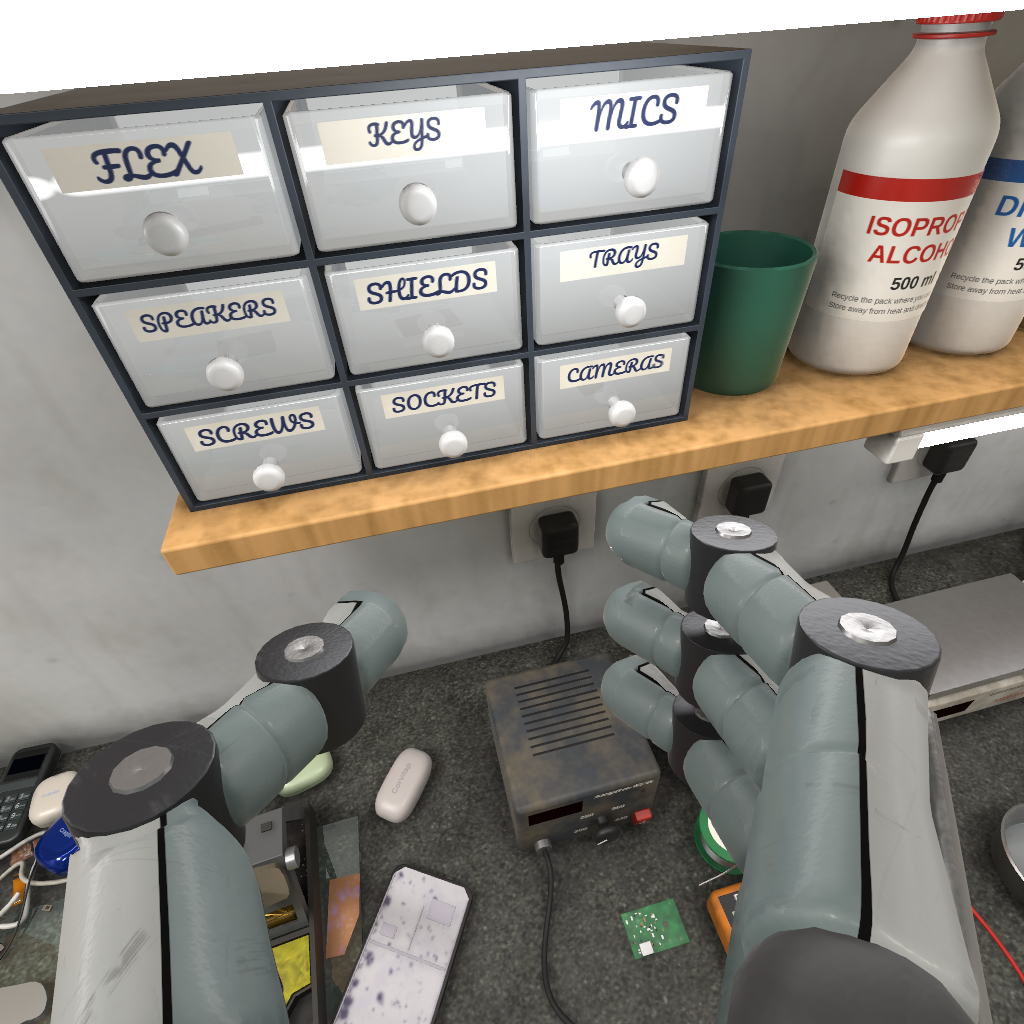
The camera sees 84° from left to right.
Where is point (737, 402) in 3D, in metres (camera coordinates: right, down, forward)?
(0.133, -0.065, 0.336)

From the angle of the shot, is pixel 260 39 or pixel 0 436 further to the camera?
pixel 0 436

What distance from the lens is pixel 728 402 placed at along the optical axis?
1.105ft

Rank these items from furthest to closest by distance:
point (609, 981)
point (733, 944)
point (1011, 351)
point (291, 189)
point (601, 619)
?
point (601, 619) → point (609, 981) → point (1011, 351) → point (291, 189) → point (733, 944)

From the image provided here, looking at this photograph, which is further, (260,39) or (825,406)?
(825,406)

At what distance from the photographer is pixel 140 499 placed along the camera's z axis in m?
0.433

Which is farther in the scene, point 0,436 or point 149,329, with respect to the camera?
point 0,436

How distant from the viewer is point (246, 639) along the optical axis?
0.555 m

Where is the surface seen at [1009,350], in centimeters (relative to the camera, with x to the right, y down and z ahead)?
(31.9, -10.4, 36.5)

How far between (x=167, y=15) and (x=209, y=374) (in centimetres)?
12.8

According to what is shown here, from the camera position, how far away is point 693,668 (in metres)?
0.100

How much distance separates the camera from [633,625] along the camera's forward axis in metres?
0.110

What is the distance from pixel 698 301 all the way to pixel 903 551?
0.573 meters

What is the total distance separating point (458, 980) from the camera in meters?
0.429

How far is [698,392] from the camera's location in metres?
0.347

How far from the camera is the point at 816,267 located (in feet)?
1.099

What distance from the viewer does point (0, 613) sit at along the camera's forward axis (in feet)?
1.537

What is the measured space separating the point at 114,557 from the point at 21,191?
340 mm

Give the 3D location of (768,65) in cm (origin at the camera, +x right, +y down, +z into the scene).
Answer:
(15.6, -27.2, 34.7)

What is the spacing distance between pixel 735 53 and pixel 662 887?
0.545m

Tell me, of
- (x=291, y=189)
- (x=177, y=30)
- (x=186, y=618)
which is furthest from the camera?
(x=186, y=618)

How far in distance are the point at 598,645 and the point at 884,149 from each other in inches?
19.70

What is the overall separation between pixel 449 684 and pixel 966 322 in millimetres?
534
